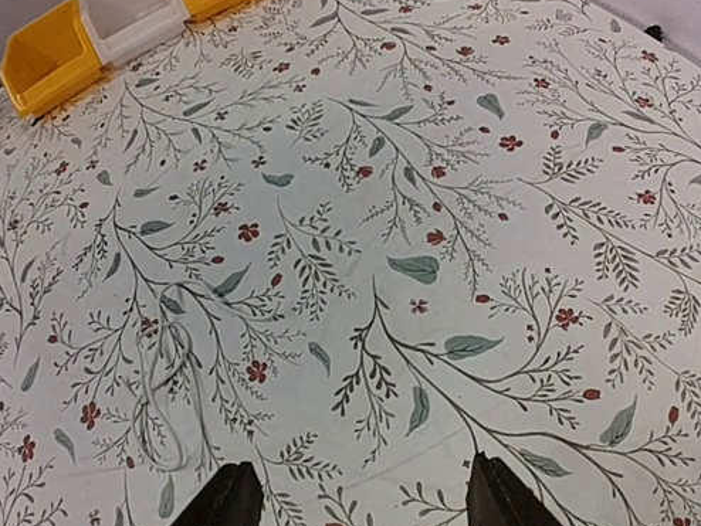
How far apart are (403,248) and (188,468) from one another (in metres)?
0.187

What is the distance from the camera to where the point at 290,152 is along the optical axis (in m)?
0.371

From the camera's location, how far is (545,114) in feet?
1.132

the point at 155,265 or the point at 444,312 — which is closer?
the point at 444,312

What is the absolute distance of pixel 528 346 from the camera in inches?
10.02

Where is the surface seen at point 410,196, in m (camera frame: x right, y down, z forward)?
(0.041, -0.045, 0.325)

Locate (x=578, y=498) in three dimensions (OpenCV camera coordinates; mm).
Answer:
(113, 120, 205)

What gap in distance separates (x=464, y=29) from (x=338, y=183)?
0.224 m

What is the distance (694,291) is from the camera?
0.807 feet

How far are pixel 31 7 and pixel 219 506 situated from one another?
2.804 ft

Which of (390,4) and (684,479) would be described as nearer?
(684,479)

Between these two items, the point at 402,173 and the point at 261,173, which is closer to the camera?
the point at 402,173

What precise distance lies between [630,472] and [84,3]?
73.5 centimetres

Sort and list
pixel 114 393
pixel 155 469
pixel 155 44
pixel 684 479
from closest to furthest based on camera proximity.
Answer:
pixel 684 479, pixel 155 469, pixel 114 393, pixel 155 44

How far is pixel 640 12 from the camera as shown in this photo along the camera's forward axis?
1.334ft

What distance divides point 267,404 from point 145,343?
10.0 centimetres

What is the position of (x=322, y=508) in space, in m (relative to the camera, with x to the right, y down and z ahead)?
(-0.014, 0.127, 0.229)

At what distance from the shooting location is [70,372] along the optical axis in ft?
0.982

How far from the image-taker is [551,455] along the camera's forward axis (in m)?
0.220

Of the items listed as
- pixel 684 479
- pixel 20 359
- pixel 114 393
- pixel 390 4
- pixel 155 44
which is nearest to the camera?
pixel 684 479

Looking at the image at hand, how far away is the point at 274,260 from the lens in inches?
12.52

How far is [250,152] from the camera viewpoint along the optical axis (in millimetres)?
380

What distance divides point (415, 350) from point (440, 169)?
0.447ft
